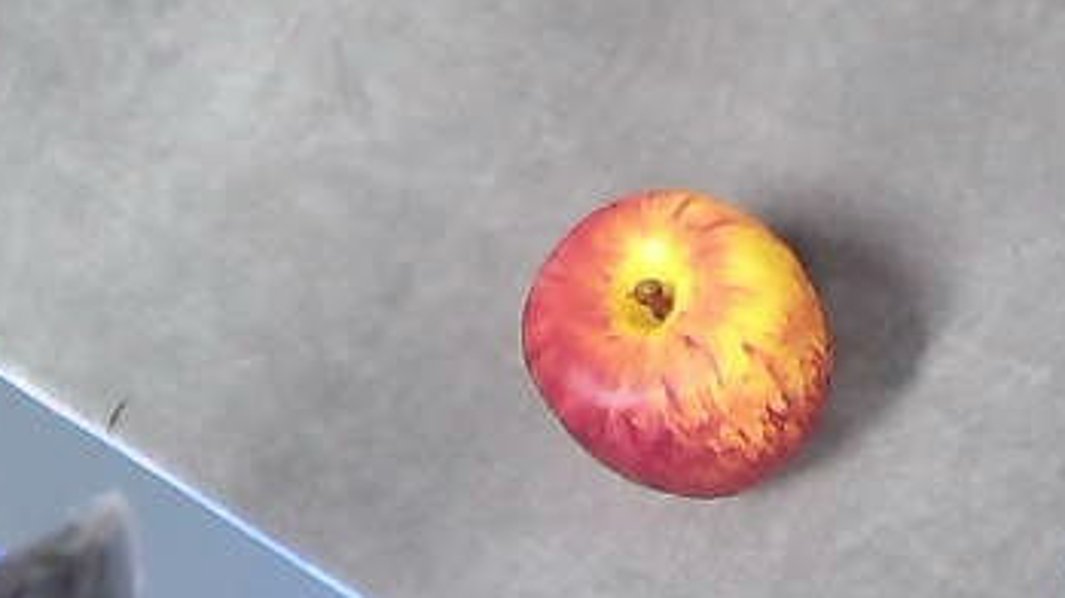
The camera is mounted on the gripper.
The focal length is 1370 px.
Q1. Estimate the camera's range to the apple. Give it in inches.
A1. 12 in.

Q2. Planning a pinch grasp on the apple: how wide is it? Give it in inches.
A2. 3 in.

